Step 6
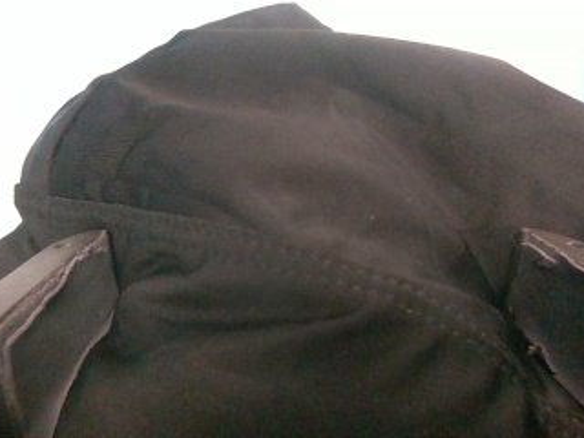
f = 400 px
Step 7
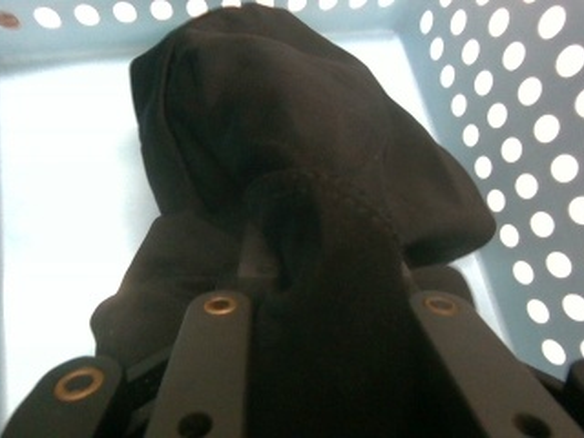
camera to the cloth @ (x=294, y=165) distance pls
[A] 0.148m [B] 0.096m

[B]

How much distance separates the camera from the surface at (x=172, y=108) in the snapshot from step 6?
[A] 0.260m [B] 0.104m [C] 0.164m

[B]

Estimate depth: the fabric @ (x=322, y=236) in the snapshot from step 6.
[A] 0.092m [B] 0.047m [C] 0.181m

[A]

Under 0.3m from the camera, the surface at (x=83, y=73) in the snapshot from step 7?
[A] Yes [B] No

[A]

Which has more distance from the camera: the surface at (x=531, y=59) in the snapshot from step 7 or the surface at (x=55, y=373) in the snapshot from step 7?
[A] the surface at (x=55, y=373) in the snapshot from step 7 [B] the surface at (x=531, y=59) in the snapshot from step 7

[B]

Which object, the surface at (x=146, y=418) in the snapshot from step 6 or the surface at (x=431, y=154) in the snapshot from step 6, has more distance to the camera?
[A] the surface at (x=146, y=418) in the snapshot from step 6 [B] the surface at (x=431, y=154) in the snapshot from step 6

[B]

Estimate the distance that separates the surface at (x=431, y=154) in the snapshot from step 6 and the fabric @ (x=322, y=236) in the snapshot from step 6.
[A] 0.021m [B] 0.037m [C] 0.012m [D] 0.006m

[B]

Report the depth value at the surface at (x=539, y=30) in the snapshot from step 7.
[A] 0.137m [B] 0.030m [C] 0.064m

[A]

